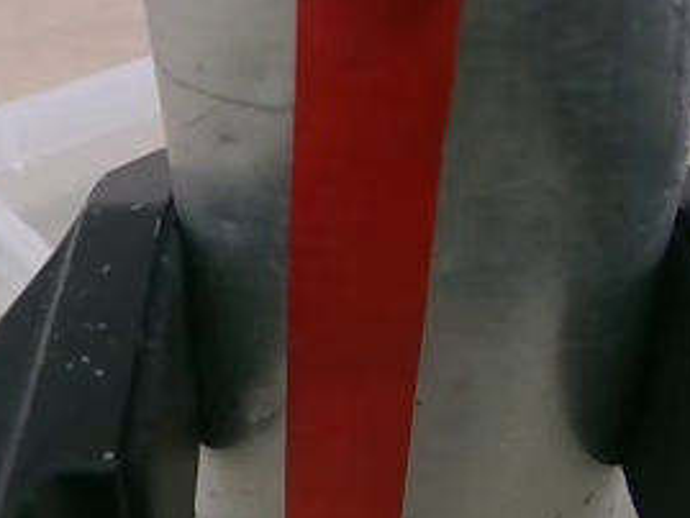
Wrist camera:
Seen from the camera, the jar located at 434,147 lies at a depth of 6.1cm.
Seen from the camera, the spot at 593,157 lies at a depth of 6.6cm.
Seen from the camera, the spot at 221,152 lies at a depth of 7.0cm.
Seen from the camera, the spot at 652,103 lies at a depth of 6.6cm.
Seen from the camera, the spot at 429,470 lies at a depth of 8.0cm.
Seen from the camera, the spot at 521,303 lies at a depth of 7.1cm.
